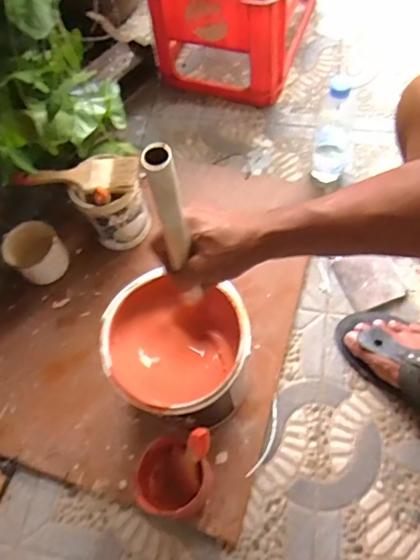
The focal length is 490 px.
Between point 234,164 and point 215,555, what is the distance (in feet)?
2.14

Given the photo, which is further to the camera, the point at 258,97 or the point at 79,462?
the point at 258,97

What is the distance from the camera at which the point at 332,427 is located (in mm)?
748

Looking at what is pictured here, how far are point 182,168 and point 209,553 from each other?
0.61 meters

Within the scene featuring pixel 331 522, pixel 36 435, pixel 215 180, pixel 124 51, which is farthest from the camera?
pixel 124 51

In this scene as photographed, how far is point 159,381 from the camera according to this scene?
679 millimetres

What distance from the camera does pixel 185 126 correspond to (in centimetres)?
103.9

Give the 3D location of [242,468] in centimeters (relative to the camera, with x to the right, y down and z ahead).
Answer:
(4.6, 26.3, 72.6)

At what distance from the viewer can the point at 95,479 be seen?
2.433 feet

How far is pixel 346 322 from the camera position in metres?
0.80

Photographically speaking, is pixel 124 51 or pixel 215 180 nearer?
pixel 215 180

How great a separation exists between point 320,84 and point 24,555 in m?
0.98

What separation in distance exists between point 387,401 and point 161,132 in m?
0.68

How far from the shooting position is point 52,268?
0.83 m

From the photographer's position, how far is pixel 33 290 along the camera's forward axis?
0.88m

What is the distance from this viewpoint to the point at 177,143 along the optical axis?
1.04 meters

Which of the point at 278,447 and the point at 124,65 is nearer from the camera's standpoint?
the point at 278,447

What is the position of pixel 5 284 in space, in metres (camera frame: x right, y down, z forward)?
(-0.364, 0.005, 0.892)

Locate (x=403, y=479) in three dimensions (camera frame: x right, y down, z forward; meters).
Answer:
(0.269, 0.274, 0.714)

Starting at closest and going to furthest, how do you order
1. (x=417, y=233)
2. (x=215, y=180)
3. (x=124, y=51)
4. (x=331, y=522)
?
1. (x=417, y=233)
2. (x=331, y=522)
3. (x=215, y=180)
4. (x=124, y=51)

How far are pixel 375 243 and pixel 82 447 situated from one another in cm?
54.3

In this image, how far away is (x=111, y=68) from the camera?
3.234ft

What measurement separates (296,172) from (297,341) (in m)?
0.33
